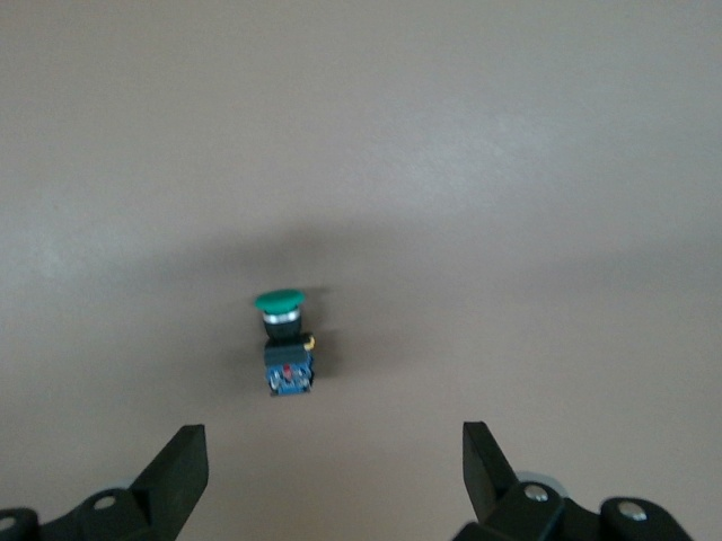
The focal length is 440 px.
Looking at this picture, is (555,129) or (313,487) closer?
(555,129)

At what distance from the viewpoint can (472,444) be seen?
13.4 cm

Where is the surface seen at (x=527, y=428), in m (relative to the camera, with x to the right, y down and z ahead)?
(0.140, 0.134, 0.372)

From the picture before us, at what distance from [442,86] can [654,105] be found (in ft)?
0.53

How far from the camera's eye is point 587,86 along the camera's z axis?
32.5 centimetres

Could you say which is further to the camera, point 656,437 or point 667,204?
point 656,437

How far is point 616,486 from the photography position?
0.38 metres

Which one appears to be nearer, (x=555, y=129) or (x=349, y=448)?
(x=555, y=129)

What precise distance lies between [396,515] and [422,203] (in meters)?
0.28

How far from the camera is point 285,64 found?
32.8 cm

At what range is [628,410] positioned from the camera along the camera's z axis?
366 millimetres

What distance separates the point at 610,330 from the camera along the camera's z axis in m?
0.35

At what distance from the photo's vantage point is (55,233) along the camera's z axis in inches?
13.96

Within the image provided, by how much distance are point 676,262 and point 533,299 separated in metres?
0.12

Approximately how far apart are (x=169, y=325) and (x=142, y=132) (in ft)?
0.51

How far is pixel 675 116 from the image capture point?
1.071ft

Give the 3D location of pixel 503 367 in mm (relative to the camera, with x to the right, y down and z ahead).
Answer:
(117, 80, 363)

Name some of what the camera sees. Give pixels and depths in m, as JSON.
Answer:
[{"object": "button", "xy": [284, 344], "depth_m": 0.341}]
